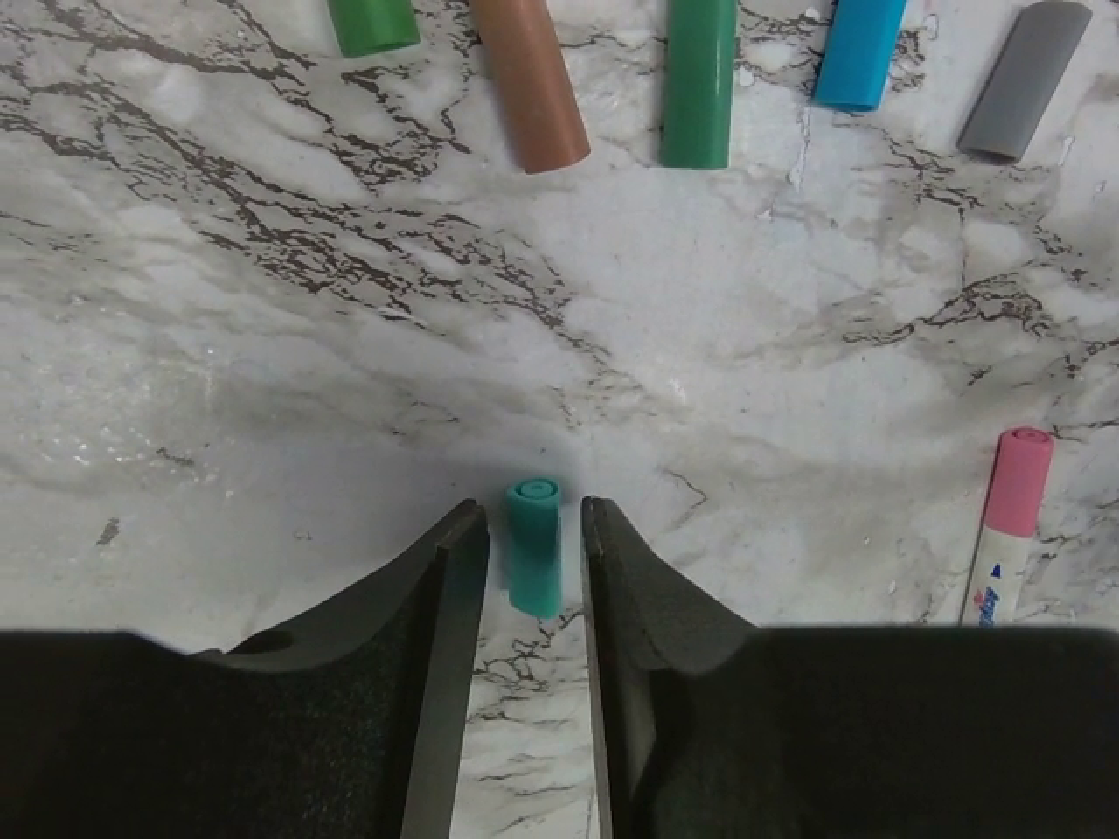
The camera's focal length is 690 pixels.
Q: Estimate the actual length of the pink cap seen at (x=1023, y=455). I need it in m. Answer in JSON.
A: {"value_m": 0.032}
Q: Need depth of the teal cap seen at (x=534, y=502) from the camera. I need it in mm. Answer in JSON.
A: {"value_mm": 147}
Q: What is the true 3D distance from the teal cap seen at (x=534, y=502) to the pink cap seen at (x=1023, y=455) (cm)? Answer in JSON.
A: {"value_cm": 14.1}
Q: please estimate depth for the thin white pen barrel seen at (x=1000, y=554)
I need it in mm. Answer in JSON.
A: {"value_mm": 202}
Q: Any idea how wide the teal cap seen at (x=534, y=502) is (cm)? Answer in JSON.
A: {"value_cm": 1.1}
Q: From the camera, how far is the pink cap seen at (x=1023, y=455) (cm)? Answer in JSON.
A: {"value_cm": 18.9}
